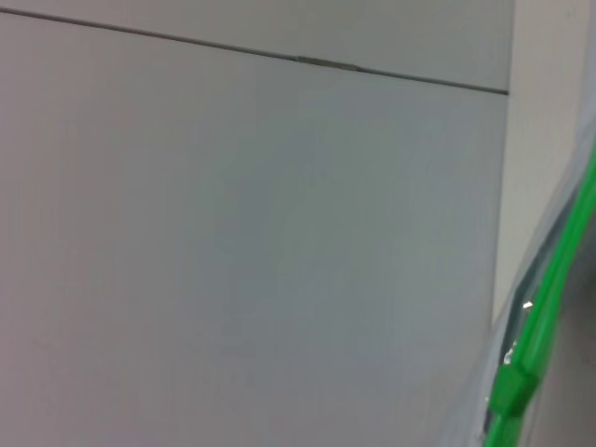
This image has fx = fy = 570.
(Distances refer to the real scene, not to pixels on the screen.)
- Based on this photo, what's the distance between the spot at pixel (31, 130) and the spot at pixel (64, 352)?
- roughly 152 mm
- What is the depth value of the spot at pixel (401, 422)?
- 408 mm from the camera.
- Determine whether the spot at pixel (548, 21) is positioned at a distance of less than 800 mm from the camera. Return a boolean.
- True
- Compute the depth of the spot at pixel (64, 352) in camera coordinates.
- It's roughly 380 mm from the lens.
- Tell me the distance from the viewpoint to the spot at pixel (31, 130).
- Roughly 392 mm from the viewpoint.
- If you stretched a string from the spot at pixel (299, 413) straight to the spot at pixel (89, 64), how long would it be?
- Somewhere around 283 mm.
- Depth of the spot at pixel (89, 64) from the viewer?
- 399 mm from the camera.
- I need to know if the spot at pixel (33, 172) is closer than 700 mm to the camera. Return a boolean.
- True
